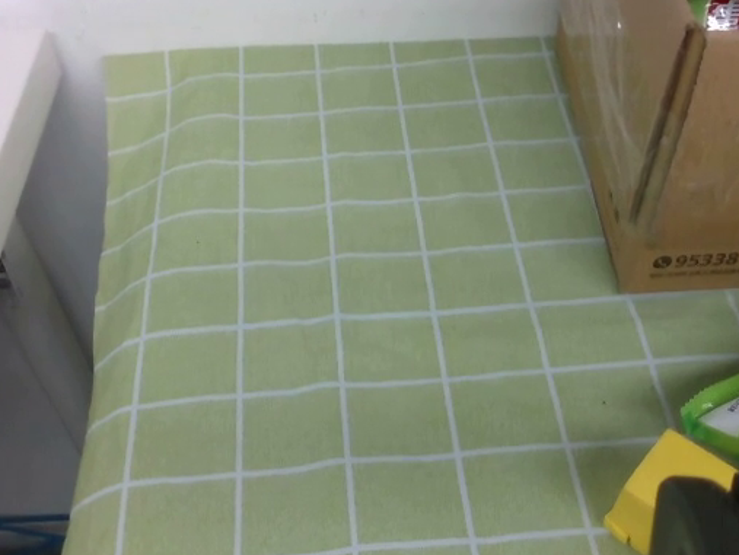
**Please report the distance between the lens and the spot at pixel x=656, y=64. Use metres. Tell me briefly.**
Close to 0.375 metres.

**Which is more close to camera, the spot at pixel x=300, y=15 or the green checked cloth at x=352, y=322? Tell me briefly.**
The green checked cloth at x=352, y=322 is the nearer one.

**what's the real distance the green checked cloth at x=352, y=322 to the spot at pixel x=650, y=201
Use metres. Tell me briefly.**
Close to 0.155 metres.

